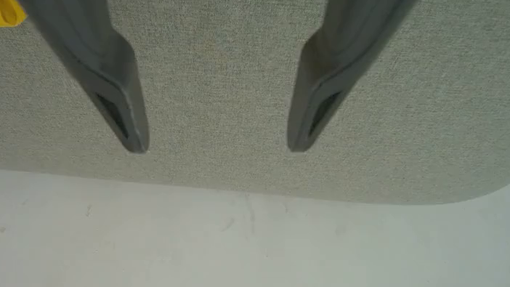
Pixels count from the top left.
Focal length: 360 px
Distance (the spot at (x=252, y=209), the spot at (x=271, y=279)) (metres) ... 0.114
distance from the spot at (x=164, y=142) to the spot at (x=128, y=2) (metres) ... 0.135
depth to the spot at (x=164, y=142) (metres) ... 0.316
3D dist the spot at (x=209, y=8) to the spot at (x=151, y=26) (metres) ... 0.037
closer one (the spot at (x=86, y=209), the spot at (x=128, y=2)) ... spot at (x=128, y=2)
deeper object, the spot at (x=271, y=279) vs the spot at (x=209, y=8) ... spot at (x=271, y=279)
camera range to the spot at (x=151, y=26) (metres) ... 0.222
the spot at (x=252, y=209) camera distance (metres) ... 0.574
